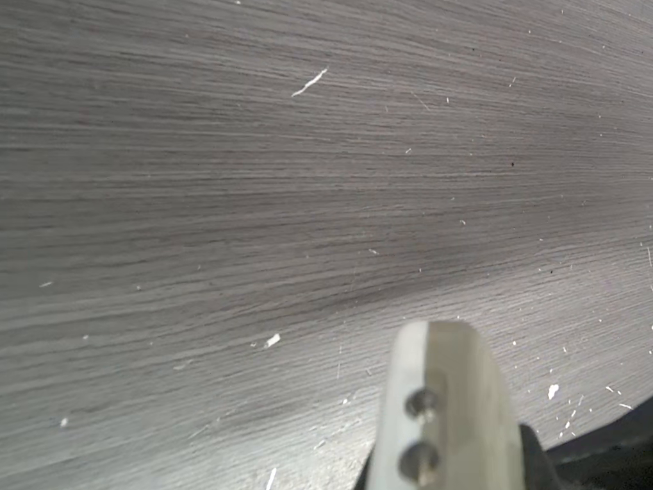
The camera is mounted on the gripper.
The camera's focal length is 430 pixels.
How far away does the surface at (145, 471) sit from the point where this was shot in mm?
roughly 201 millimeters
The surface at (391, 170) is how far from the camera in mm?
roughly 235 millimeters
Which has the larger depth value, the surface at (459, 275) or the surface at (209, 233)?
the surface at (459, 275)
Please identify which of the surface at (634, 247) and the surface at (22, 137) is nearest the camera.
the surface at (22, 137)
Need depth of the surface at (394, 97) from the camera. (in mm)
roughly 235 millimeters
Compute the norm of the vector from the surface at (459, 275) to the surface at (391, 170). (in mm)
roughly 72 millimeters
